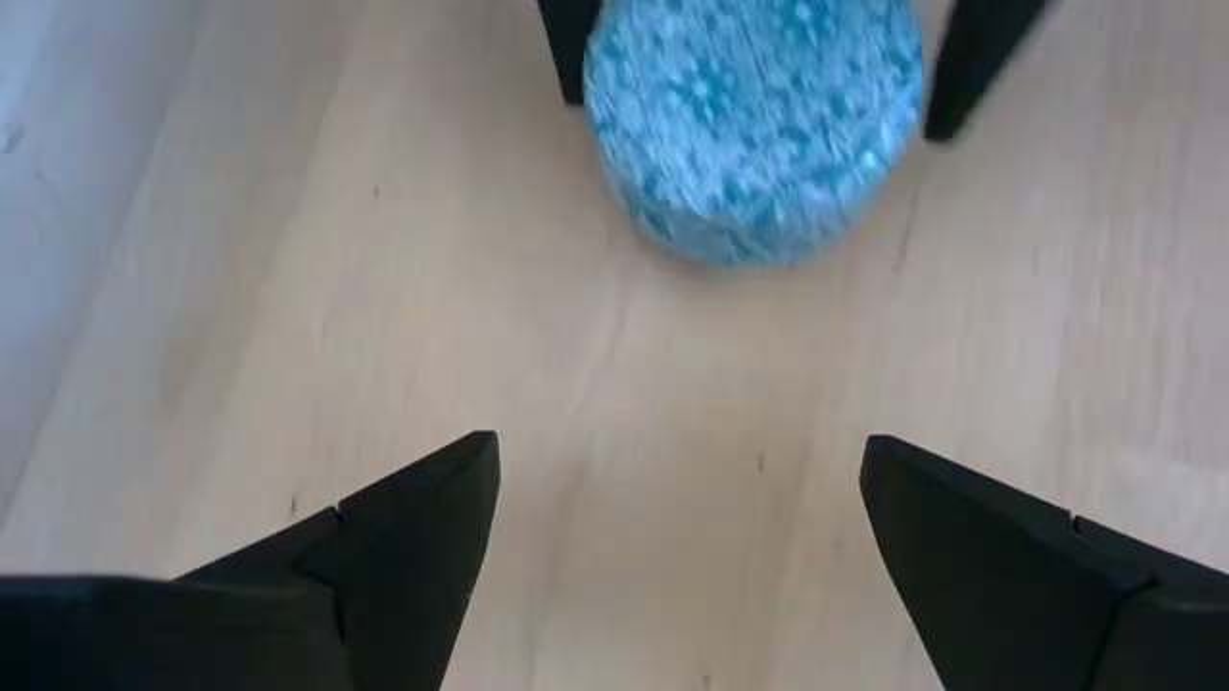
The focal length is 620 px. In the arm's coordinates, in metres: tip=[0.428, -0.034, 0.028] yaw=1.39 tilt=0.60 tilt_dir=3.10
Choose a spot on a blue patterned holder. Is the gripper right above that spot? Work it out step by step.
Blue patterned holder: at (753, 95)
Going straight down, the gripper lands at: (679, 470)
Gap right in the picture ≈ 0.015 m
Gap up in the picture ≈ 0.066 m
Picture right, in the arm's axes = (cos(yaw), sin(yaw)) = (cos(1.39), sin(1.39)) = (0.180, 0.984)
Picture up, in the arm's axes = (-sin(yaw), cos(yaw)) = (-0.984, 0.180)
Move = gap right × picture right + gap up × picture up = 0.015 × (0.180, 0.984) + 0.066 × (-0.984, 0.180) = (-0.062, 0.027) m
Goal = tip + move = (0.428, -0.034) + (-0.062, 0.027) = (0.366, -0.007) m
Distance to move = √((-0.062)² + 0.027²) = 0.068 m
Lined up (within 0.02 m)? 0.068 ≥ 0.02, so no
